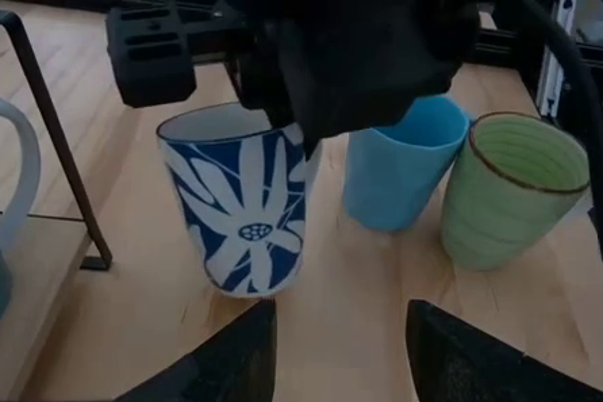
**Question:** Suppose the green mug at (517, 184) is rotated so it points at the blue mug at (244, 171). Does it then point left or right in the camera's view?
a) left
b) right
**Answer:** a

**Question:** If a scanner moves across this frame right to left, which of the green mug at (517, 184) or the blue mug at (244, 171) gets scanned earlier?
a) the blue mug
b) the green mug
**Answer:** b

